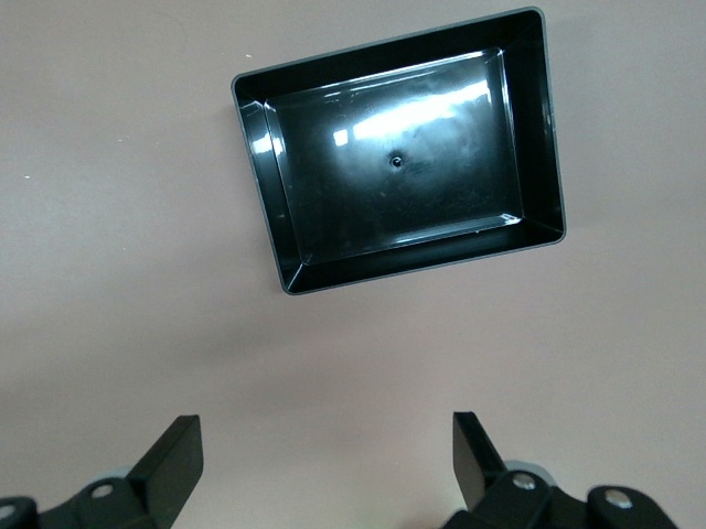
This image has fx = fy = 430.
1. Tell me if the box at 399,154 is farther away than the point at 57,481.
No
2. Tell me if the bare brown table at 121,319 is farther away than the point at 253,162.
Yes
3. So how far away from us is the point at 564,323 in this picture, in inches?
23.3 in
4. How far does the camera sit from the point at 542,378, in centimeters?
61.1 cm
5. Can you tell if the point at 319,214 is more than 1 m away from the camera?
No
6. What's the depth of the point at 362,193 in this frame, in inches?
22.0 in
